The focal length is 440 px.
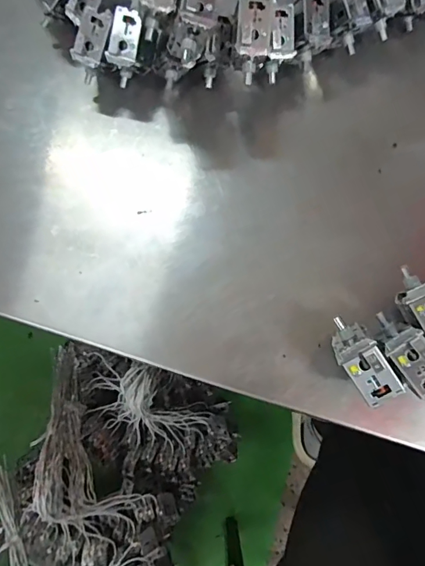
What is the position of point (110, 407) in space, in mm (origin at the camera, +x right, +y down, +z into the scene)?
(-200, 242, 867)

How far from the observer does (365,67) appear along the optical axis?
36.5 cm

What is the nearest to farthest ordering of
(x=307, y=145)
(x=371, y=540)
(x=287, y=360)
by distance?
(x=287, y=360) < (x=307, y=145) < (x=371, y=540)

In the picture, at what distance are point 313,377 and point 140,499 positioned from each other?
2.105 ft

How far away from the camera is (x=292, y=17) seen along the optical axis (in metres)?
0.318

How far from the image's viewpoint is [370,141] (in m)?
0.347

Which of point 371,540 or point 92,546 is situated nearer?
point 371,540

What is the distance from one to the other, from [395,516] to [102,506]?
0.553 metres

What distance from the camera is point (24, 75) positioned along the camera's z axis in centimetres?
37.9

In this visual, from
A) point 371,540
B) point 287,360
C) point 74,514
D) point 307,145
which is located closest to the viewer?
point 287,360

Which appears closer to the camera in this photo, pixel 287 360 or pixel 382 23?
pixel 287 360

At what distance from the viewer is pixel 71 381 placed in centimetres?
79.9

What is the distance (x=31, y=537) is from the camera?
31.58 inches

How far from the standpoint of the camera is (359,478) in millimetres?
460

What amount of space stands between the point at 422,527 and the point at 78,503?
568 millimetres

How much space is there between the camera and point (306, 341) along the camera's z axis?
12.02 inches

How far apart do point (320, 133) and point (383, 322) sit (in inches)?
6.38

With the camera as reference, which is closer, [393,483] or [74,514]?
[393,483]

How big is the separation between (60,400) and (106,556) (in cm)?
29.3

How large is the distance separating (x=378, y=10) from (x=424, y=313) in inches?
9.36

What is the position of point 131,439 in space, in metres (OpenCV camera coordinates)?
(-0.157, 0.302, 0.858)

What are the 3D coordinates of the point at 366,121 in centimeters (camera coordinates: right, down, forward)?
(12.6, -13.3, 35.5)

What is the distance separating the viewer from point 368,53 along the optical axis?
0.365m
